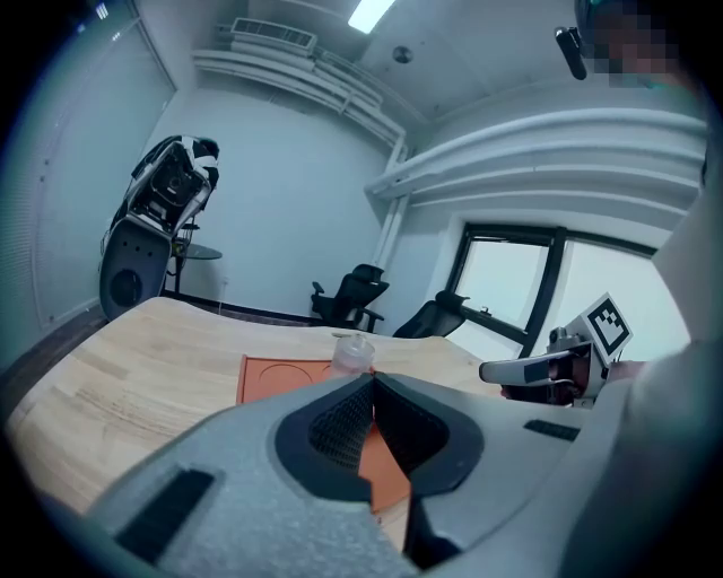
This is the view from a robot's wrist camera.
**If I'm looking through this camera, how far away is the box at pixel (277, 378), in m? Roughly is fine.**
0.23 meters

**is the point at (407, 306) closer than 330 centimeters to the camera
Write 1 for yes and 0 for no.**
1

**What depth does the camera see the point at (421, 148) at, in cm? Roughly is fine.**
184 centimeters

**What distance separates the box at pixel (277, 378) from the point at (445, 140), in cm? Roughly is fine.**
252 centimeters

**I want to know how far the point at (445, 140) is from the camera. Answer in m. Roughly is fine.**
1.52 meters

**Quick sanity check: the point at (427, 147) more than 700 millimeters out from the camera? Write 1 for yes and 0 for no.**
1

